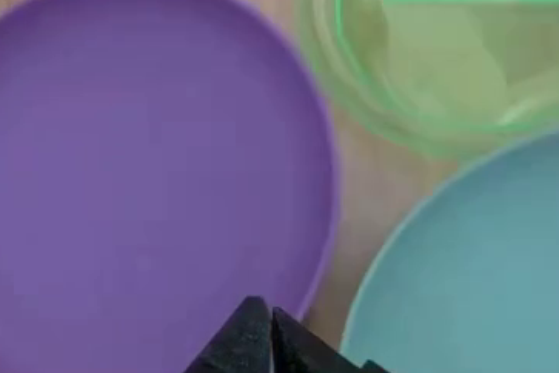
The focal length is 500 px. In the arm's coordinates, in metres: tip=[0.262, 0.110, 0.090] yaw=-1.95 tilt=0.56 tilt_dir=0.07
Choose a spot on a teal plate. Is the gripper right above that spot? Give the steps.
Teal plate: pixel (527, 310)
Going straight down, the gripper lands at: (301, 308)
Offset right in the picture ≈ 0.083 m
Offset up in the picture ≈ -0.001 m
Picture right, in the arm's axes = (cos(yaw), sin(yaw)) = (cos(-1.95), sin(-1.95)) = (-0.370, -0.929)
Picture up, in the arm's axes = (-sin(yaw), cos(yaw)) = (0.929, -0.370)
Move = offset right × picture right + offset up × picture up = 0.083 × (-0.370, -0.929) + (-0.001) × (0.929, -0.370) = (-0.032, -0.077) m
New position = tip + move = (0.262, 0.110) + (-0.032, -0.077) = (0.230, 0.033) m
Length of the move = √((-0.032)² + (-0.077)²) = 0.083 m
Lined up (within 0.02 m)? 0.083 ≥ 0.02, so no
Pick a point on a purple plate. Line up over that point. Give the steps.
Purple plate: pixel (116, 181)
Going straight down, the gripper lands at: (301, 308)
Offset right in the picture ≈ -0.081 m
Offset up in the picture ≈ 0.056 m
Picture right, in the arm's axes = (cos(yaw), sin(yaw)) = (cos(-1.95), sin(-1.95)) = (-0.370, -0.929)
Picture up, in the arm's axes = (-sin(yaw), cos(yaw)) = (0.929, -0.370)
Move = offset right × picture right + offset up × picture up = -0.081 × (-0.370, -0.929) + 0.056 × (0.929, -0.370) = (0.082, 0.055) m
New position = tip + move = (0.262, 0.110) + (0.082, 0.055) = (0.344, 0.165) m
Length of the move = √(0.082² + 0.055²) = 0.099 m
Lined up before the move (within 0.02 m)? 0.099 ≥ 0.02, so no
